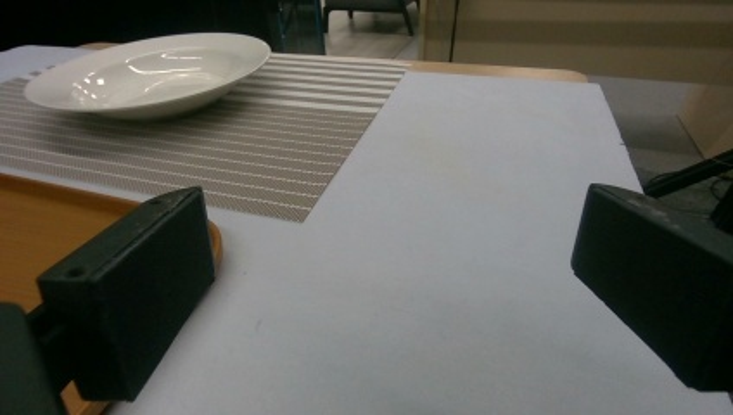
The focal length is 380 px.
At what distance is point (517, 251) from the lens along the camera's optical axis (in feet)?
0.638

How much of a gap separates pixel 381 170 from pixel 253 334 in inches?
5.51

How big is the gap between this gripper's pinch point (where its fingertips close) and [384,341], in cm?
6.8

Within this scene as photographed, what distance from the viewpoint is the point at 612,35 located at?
1.287 metres

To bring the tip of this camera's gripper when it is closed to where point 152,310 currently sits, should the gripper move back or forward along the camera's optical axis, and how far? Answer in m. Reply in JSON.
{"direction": "back", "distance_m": 0.043}

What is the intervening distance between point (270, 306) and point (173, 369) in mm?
45

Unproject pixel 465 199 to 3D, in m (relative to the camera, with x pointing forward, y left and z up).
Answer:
(0.231, -0.061, 0.005)

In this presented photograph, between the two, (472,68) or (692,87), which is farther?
(692,87)

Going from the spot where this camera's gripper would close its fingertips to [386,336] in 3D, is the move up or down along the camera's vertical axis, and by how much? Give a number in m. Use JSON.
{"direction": "down", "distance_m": 0.048}

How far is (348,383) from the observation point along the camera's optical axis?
145 mm

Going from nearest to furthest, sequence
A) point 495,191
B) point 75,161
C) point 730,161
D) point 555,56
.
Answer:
point 495,191 < point 75,161 < point 730,161 < point 555,56

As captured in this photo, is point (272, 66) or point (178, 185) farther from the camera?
point (272, 66)

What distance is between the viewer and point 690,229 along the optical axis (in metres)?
0.061

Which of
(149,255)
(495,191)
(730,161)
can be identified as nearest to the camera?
(149,255)

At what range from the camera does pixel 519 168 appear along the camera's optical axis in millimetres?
255

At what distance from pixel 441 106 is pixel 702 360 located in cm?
30.6

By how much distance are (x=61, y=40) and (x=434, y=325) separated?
3.664 feet

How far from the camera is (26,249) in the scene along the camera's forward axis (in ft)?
0.674

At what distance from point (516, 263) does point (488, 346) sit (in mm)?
51

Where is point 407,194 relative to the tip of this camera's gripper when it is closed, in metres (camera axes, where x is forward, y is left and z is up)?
(0.126, -0.017, 0.015)

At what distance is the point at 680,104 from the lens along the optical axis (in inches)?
75.15

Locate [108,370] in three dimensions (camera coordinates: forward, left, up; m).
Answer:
(0.061, 0.042, -0.027)

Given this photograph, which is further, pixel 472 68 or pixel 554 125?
pixel 472 68

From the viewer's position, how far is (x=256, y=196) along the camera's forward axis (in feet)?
0.799

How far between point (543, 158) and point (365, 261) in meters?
0.156

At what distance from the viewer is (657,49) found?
4.182ft

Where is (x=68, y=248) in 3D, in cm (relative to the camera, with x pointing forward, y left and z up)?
(20.5, 16.4, -2.3)
